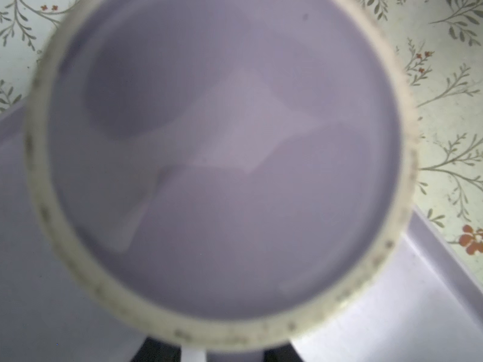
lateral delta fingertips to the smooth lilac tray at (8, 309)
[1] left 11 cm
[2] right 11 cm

[1]

